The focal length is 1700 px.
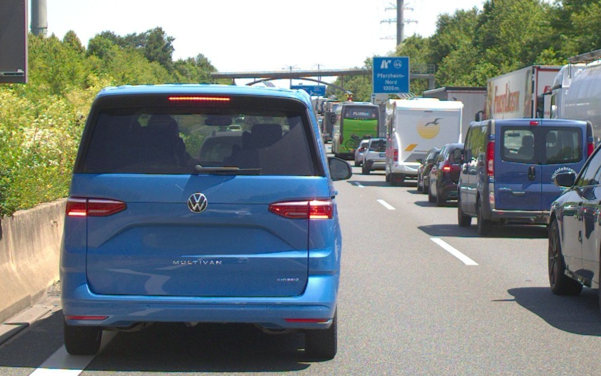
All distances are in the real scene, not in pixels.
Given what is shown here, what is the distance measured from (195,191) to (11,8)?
956 centimetres

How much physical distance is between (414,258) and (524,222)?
5980 millimetres

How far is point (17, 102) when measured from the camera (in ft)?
59.5

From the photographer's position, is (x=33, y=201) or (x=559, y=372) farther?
(x=33, y=201)

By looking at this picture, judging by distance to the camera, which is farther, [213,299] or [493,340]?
[493,340]

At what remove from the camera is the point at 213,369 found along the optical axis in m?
11.3

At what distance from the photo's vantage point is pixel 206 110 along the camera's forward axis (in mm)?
10972

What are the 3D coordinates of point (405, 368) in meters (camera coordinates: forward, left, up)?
(11.49, -0.71, -1.21)

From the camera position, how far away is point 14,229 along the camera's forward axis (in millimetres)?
15335

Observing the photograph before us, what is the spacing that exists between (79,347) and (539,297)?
6.85m

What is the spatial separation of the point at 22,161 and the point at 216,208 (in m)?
5.52

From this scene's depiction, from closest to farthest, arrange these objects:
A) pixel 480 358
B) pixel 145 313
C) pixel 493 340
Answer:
1. pixel 145 313
2. pixel 480 358
3. pixel 493 340

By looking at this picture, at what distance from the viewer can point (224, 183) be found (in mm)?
10927

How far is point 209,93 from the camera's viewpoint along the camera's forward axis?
11160mm

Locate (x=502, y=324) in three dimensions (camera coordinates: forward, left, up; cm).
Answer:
(1434, -171, -114)

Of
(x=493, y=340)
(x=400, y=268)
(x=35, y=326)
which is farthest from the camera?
(x=400, y=268)

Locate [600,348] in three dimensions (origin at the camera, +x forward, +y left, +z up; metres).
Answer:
(12.76, -2.25, -1.19)

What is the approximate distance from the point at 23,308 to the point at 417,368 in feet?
14.8

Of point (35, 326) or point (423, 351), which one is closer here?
point (423, 351)

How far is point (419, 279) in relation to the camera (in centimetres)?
1898

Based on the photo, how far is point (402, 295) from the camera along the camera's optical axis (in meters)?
16.8

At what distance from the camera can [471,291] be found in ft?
57.3

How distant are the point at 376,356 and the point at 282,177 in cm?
186
